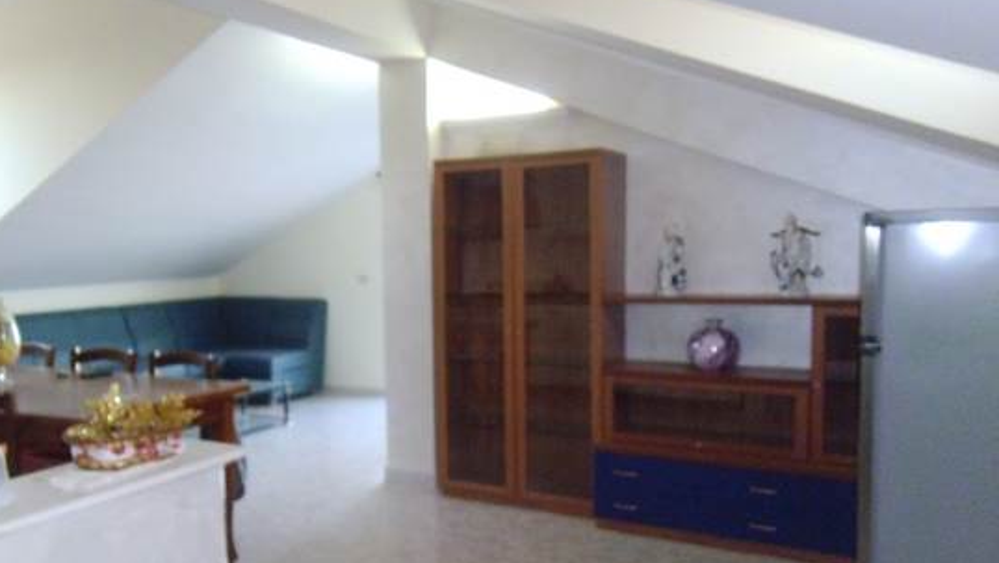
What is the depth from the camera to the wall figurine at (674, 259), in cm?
431.6
